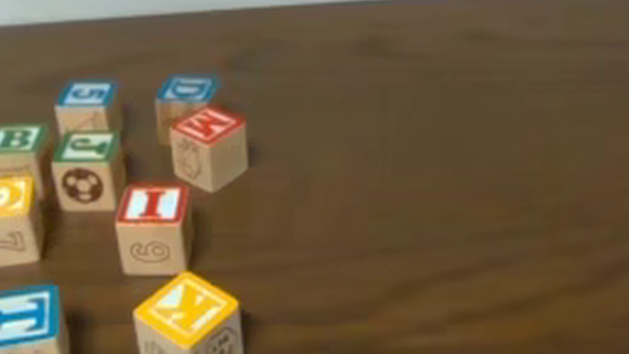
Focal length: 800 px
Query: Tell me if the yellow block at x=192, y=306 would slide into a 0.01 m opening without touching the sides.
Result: Nope
